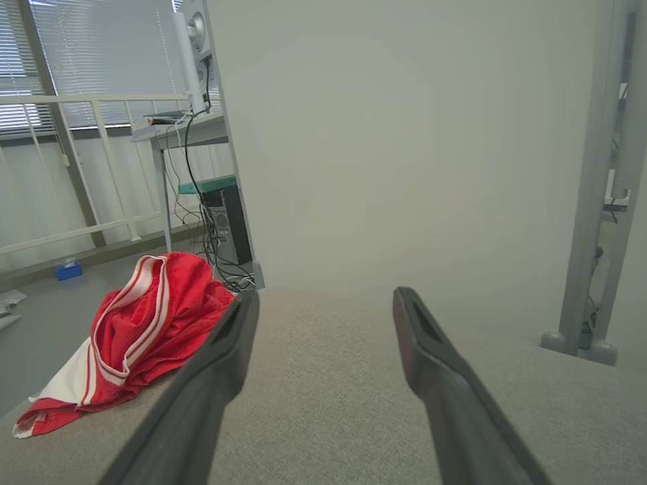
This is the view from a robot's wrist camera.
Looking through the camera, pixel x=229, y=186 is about 1565 mm away.
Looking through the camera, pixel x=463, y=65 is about 577 mm away.
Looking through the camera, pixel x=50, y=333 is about 1264 mm away.
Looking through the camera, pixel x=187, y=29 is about 1135 mm away.
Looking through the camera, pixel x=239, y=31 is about 893 mm away.
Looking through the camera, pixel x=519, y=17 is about 507 mm away.
